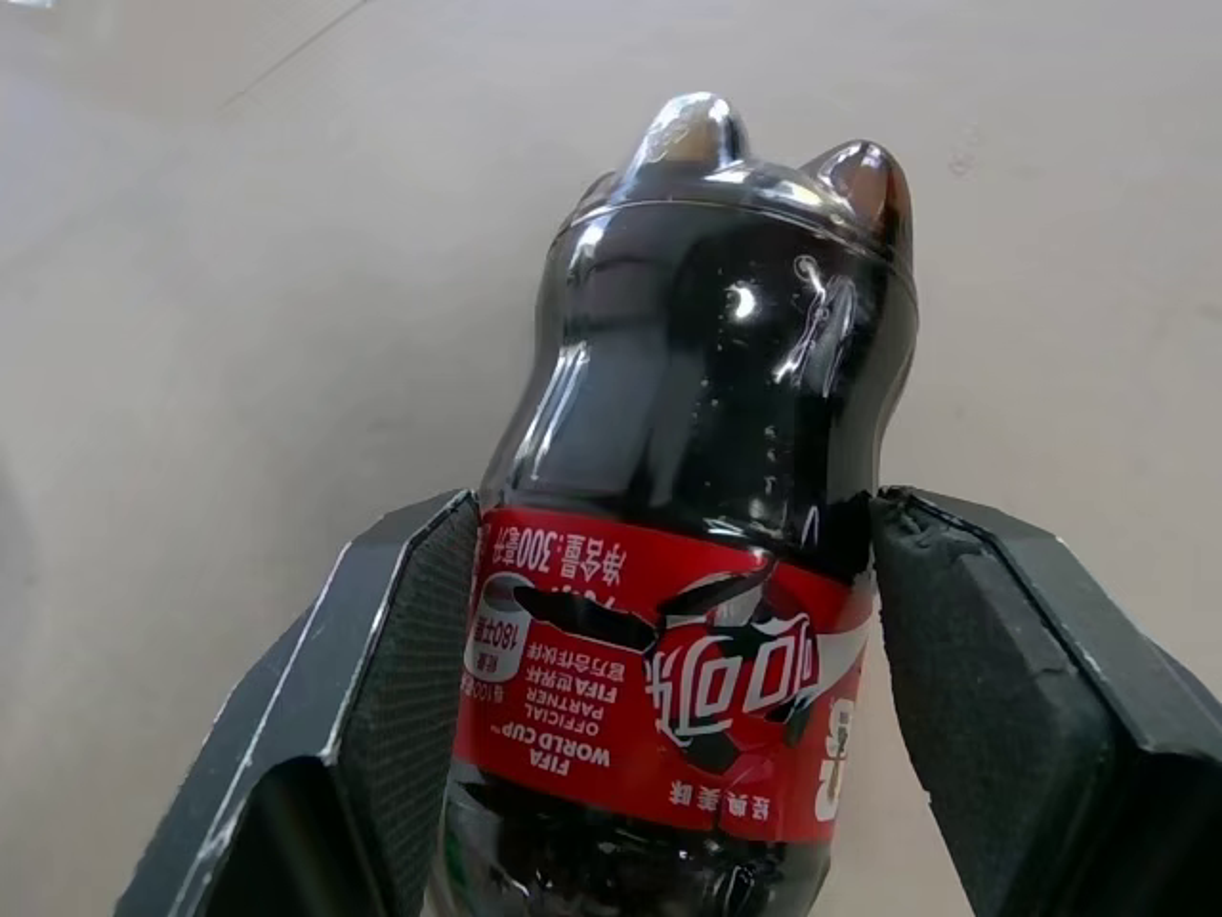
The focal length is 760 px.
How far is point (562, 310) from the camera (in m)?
0.11
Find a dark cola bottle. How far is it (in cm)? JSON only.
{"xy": [673, 597], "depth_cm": 8.8}
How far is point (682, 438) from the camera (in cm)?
9.5
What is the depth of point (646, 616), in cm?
8.8
